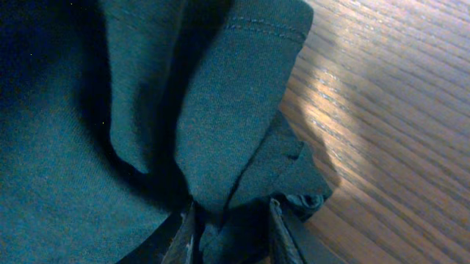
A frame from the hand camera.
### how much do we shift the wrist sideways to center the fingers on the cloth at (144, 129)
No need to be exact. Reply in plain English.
Approximately 37 mm left.

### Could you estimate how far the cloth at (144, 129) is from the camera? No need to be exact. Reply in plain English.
100 mm or so.

